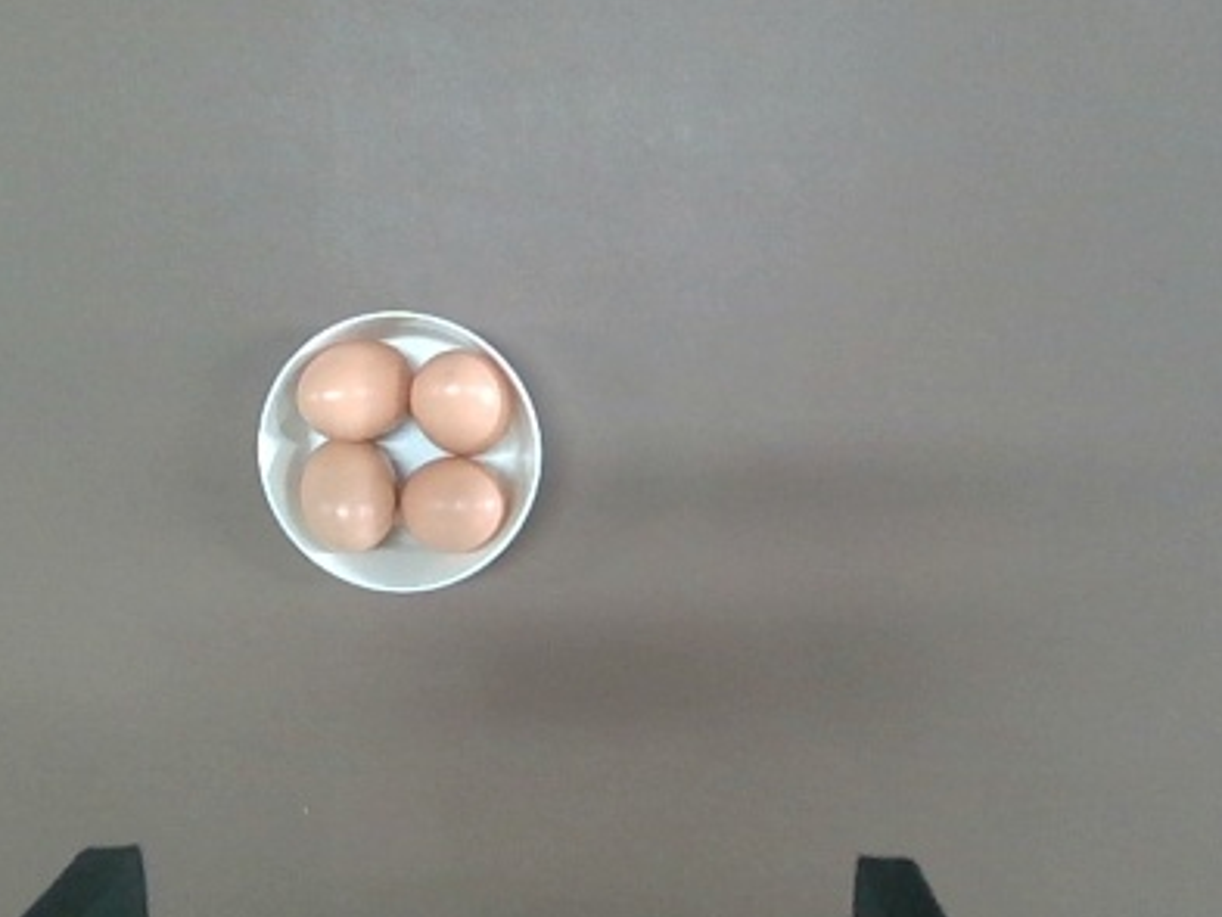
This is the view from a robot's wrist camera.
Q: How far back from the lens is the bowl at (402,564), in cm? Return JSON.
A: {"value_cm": 52}
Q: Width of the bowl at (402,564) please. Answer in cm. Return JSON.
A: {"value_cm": 12}
